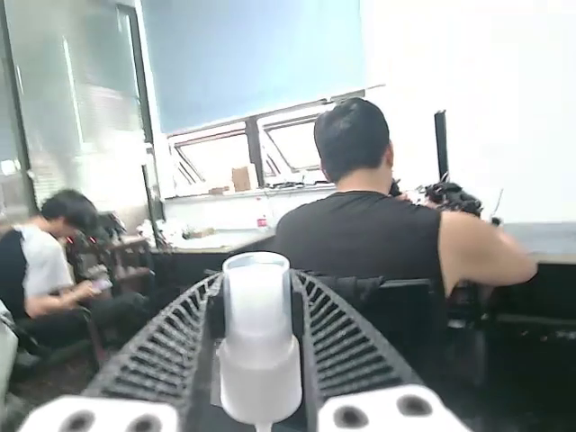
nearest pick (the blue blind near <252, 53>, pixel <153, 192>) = the blue blind near <252, 53>
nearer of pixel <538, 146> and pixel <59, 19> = pixel <538, 146>
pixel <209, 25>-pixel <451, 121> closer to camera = pixel <451, 121>
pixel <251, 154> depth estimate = 2.89 metres
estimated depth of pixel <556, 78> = 1.85 metres
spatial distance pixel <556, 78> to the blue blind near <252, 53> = 1.72 metres
